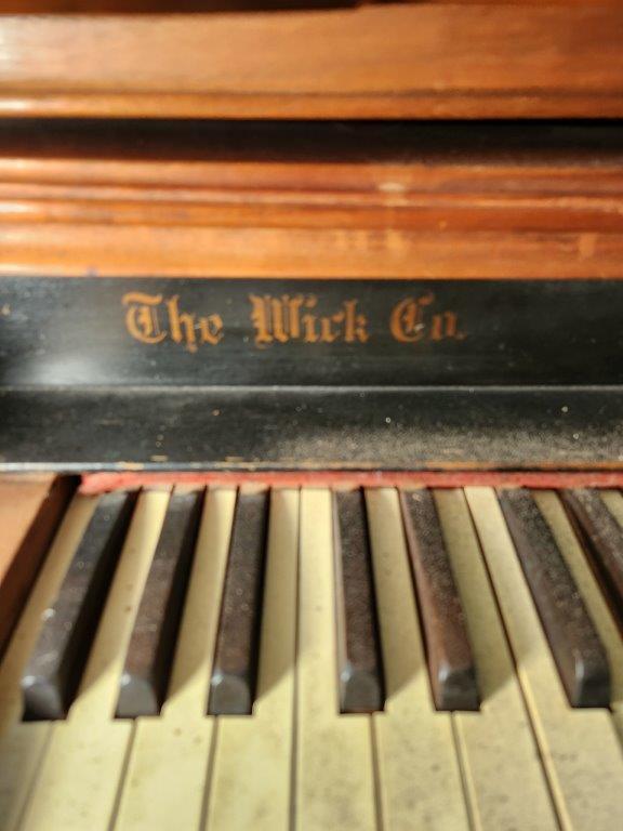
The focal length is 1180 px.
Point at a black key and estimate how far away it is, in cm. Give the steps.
Position in the image: (76, 610)
Opposite edges: (37, 716), (121, 491)
Size in the image = sqrt((121 - 37)^2 + (716 - 491)^2) = 240 px
Actual size: about 7.0 cm
Distance = focal length * actual size / size in the image = 1180 * 7.0 / 240 = 34.4 cm
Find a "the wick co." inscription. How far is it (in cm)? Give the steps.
Position in the image: (288, 320)
Opposite edges: (126, 320), (460, 327)
Size in the image = sqrt((460 - 126)^2 + (327 - 320)^2) = 334 px
Actual size: about 10.8 cm
Distance = focal length * actual size / size in the image = 1180 * 10.8 / 334 = 38.2 cm
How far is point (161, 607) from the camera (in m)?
0.34
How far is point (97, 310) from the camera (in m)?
0.38
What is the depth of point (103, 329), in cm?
38.3
